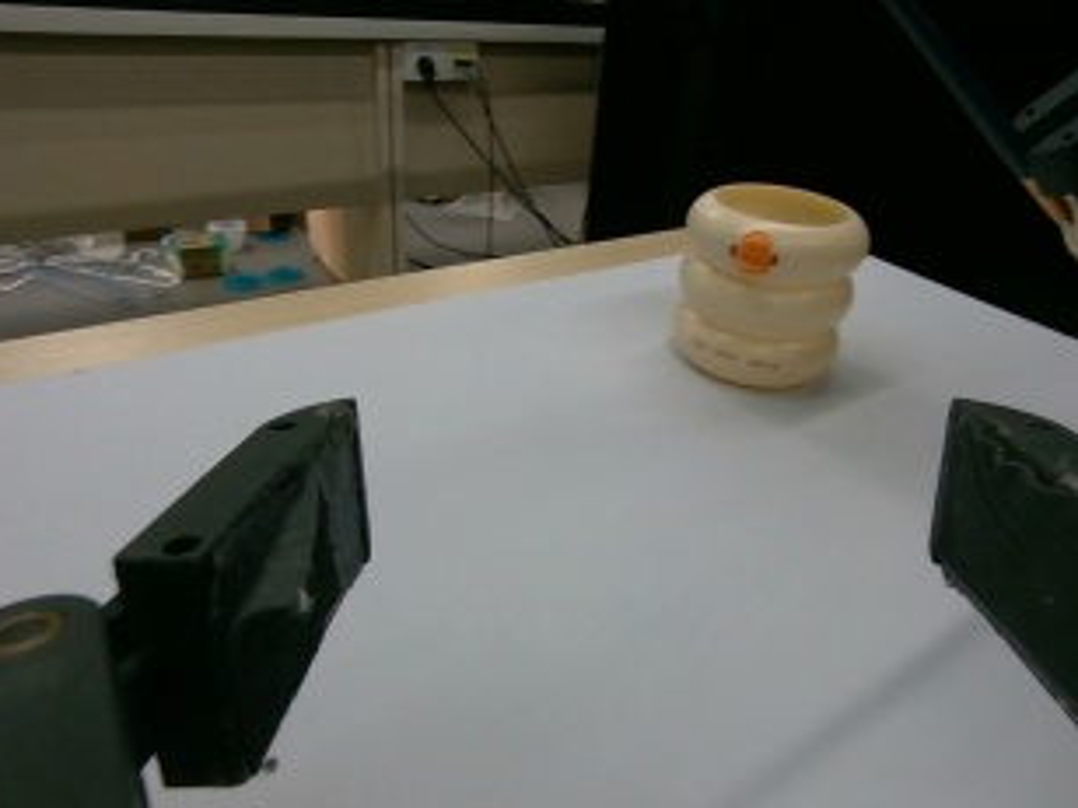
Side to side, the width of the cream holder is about 10 cm.
